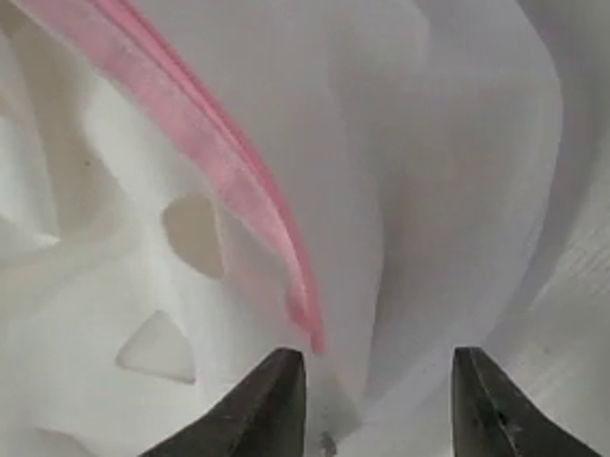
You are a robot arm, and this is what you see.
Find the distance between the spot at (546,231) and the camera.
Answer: Relative to the camera, the spot at (546,231) sits at a depth of 0.228 m.
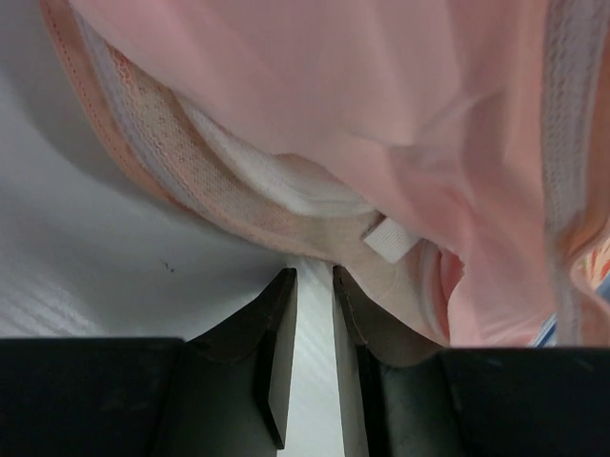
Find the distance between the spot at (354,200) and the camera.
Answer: Relative to the camera, the spot at (354,200) sits at a depth of 0.137 m.
